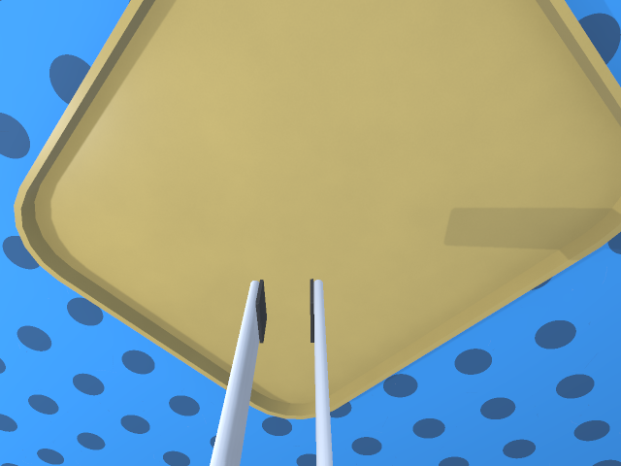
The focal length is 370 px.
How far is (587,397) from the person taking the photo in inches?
10.38

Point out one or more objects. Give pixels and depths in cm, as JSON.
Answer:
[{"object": "tray", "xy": [326, 177], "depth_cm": 19.6}]

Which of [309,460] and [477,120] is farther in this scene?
[309,460]

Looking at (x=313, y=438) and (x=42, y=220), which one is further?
(x=313, y=438)

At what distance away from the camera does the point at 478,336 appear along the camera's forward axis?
0.244 m

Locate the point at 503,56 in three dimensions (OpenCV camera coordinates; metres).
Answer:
(0.086, -0.078, 0.164)

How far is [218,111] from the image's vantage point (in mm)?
183

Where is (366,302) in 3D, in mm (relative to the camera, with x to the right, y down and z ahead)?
(35, 44, 232)

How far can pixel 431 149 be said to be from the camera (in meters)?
0.185

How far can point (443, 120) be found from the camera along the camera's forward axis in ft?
0.586

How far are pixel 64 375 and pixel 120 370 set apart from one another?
48 millimetres

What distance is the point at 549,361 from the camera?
0.250 m

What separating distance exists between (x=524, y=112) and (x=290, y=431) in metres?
0.280

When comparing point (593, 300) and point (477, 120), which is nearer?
point (477, 120)

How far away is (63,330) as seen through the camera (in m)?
0.265

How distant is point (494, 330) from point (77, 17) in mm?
288

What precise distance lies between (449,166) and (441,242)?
0.044m

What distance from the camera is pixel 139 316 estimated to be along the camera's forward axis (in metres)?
0.247
